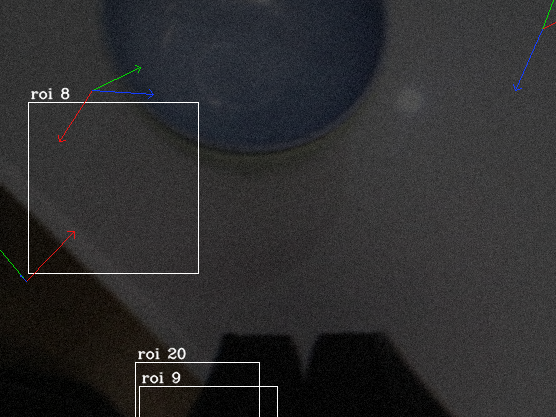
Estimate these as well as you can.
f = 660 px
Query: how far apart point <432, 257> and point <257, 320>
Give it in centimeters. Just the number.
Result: 9.7
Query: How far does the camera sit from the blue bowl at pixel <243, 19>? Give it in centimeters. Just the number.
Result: 36.7
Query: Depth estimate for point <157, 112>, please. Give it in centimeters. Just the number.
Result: 29.0
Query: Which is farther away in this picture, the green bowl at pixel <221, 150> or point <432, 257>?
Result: point <432, 257>
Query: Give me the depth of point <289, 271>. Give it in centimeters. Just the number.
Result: 34.0
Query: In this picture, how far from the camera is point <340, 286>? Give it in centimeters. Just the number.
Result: 33.8
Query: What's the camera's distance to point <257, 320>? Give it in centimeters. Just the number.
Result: 33.1
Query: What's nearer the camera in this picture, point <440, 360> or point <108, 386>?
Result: point <440, 360>
